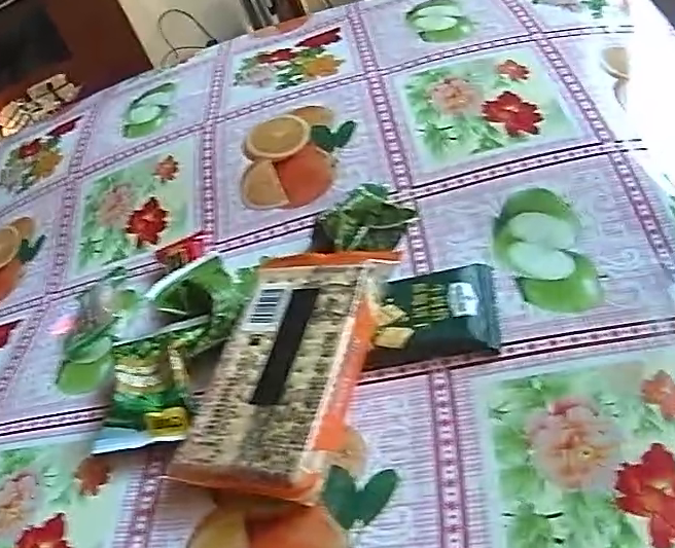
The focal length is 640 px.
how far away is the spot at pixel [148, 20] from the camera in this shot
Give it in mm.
Roughly 2238 millimeters from the viewpoint.
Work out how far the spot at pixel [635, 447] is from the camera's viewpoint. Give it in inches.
Its depth is about 8.1 inches.
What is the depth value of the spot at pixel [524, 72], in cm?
Approximately 38.7 centimeters.
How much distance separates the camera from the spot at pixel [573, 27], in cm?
The camera is 40.9 centimeters from the spot at pixel [573, 27].
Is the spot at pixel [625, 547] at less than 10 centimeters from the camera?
No
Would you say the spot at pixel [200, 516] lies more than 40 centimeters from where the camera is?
No
